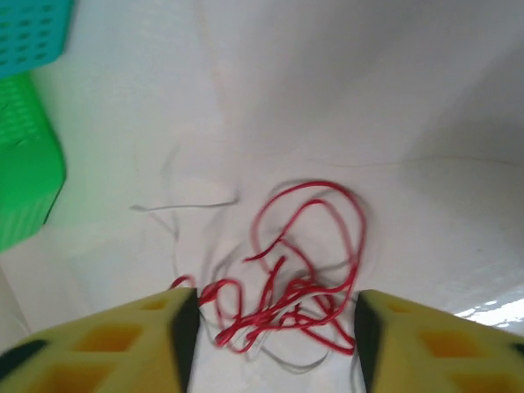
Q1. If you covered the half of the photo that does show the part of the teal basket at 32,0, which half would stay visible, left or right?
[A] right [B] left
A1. [A] right

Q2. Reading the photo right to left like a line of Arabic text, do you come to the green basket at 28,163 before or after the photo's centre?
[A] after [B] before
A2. [A] after

